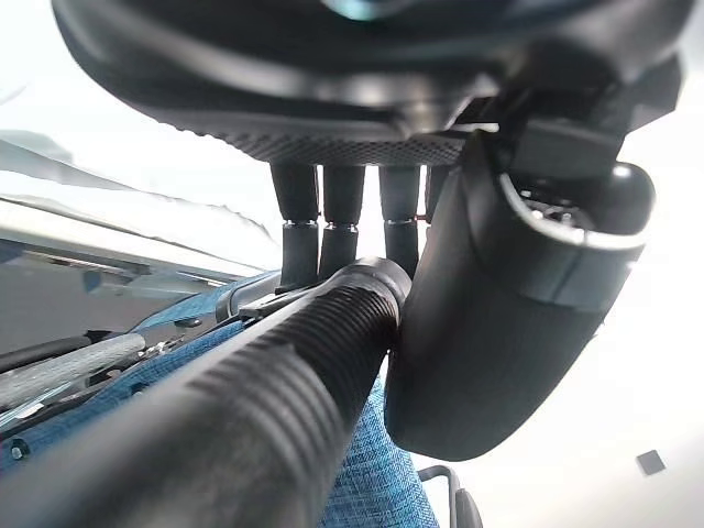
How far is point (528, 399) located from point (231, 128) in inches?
3.25

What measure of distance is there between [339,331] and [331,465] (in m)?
0.026

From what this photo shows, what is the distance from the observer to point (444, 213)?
0.064 metres

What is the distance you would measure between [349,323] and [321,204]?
7.8 cm

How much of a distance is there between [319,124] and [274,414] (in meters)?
0.051

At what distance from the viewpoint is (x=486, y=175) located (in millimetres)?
54

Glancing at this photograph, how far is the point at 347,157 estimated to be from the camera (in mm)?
90

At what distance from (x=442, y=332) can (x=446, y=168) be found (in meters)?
0.069

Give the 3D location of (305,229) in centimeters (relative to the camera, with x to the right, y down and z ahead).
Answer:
(-2.7, -2.0, 14.2)

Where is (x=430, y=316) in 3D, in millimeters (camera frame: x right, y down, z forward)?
(13, 9, 70)

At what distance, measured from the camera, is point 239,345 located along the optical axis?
0.198 feet

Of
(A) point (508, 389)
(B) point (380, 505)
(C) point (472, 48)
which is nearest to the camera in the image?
(C) point (472, 48)

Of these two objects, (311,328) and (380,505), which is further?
(380,505)

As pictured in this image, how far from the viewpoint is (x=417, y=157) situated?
9.3 cm

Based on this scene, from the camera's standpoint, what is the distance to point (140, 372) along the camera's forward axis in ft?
0.580

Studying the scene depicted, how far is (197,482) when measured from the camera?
0.131ft

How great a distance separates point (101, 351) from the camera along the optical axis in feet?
0.797

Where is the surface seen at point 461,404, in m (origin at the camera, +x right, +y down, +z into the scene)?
(0.021, 0.028, 0.073)

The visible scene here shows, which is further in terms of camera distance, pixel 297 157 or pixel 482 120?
pixel 297 157

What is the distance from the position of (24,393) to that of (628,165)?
32.7 cm

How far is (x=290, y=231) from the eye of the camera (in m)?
0.142

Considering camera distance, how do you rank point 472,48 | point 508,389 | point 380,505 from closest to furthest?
point 472,48, point 508,389, point 380,505
